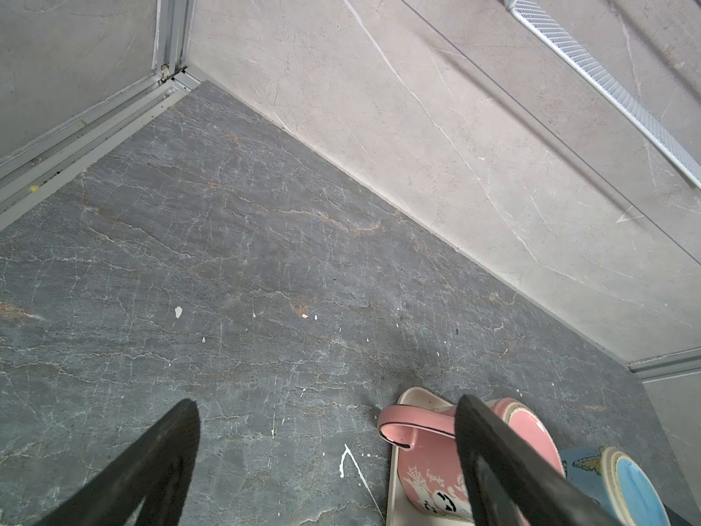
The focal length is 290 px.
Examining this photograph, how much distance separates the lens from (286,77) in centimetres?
44.7

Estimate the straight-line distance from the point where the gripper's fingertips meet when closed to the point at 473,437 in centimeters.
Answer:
4.3

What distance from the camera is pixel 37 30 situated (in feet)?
0.803

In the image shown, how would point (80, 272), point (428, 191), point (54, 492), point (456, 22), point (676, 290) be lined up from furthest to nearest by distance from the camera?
1. point (676, 290)
2. point (428, 191)
3. point (456, 22)
4. point (80, 272)
5. point (54, 492)

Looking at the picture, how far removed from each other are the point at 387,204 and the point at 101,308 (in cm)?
42.6

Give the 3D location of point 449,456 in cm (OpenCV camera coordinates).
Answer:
(8.4, 15.4, 26.7)

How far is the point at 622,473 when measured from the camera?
0.242 meters

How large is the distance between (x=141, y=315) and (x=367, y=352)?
0.790 feet

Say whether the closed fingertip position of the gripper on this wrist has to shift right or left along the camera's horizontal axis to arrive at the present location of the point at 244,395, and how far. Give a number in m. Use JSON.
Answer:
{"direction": "left", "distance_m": 0.090}

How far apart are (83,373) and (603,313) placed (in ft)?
2.940

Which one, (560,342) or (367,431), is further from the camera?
(560,342)

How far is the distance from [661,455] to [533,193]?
554mm

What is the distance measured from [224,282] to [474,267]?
471 mm

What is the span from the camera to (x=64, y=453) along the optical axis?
189 mm

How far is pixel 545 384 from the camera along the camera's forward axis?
53.7cm

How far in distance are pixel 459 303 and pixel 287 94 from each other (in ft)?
1.410

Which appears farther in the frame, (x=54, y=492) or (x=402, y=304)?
(x=402, y=304)

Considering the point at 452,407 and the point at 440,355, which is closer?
the point at 452,407

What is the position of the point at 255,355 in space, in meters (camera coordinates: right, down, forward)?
(-0.094, 0.084, 0.287)

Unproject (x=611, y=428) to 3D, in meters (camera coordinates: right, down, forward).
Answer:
(0.467, 0.277, 0.581)

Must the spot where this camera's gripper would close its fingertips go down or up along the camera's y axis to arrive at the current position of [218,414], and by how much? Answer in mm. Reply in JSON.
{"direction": "down", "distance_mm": 73}

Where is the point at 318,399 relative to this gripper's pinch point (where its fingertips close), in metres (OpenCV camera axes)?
(-0.026, 0.082, 0.206)

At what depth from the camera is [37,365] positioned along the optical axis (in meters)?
0.198

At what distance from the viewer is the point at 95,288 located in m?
0.237

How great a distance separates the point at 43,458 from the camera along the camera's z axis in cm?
18.3

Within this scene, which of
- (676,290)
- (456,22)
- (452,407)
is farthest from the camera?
(676,290)

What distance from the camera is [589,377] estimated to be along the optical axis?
631 mm
